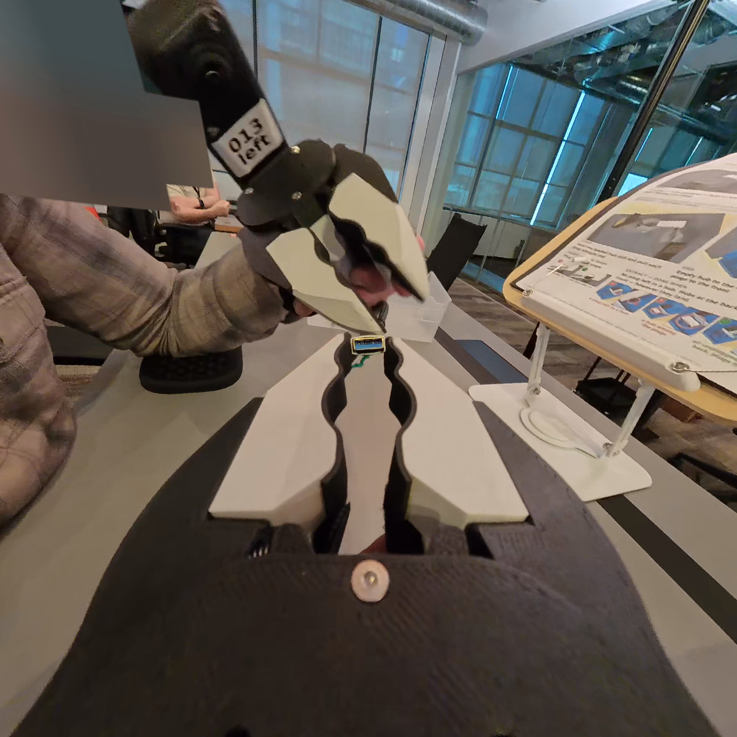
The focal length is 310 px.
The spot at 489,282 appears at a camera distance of 4376 mm.
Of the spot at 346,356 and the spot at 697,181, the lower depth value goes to the spot at 346,356.
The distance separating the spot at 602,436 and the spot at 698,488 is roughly 116 mm.
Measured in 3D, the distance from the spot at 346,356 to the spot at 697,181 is 588 mm.
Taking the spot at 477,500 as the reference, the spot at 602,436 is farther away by 405 mm.
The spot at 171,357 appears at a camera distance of 428 mm.
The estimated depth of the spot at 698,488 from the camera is 411 mm.
